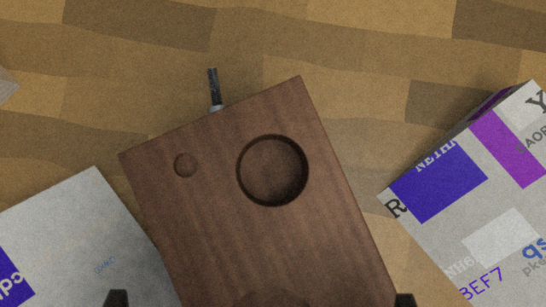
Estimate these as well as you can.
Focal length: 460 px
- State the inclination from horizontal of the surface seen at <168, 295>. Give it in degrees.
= 44
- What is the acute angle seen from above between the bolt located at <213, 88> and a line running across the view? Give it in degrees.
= 81
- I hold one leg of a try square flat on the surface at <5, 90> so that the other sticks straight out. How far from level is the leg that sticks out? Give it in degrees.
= 0
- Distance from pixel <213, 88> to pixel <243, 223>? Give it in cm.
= 9
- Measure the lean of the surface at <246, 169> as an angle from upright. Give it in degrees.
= 90
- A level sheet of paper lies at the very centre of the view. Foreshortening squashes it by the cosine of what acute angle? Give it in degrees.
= 2
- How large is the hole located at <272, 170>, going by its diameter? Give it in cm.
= 2
